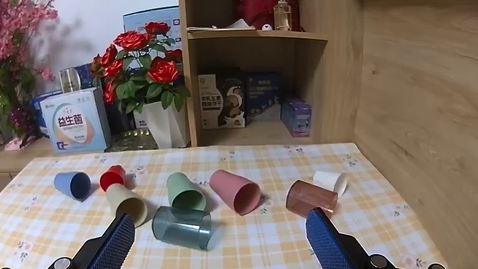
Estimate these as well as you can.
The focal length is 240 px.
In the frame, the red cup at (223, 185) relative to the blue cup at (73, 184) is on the right.
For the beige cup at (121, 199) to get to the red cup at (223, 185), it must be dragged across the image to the right.
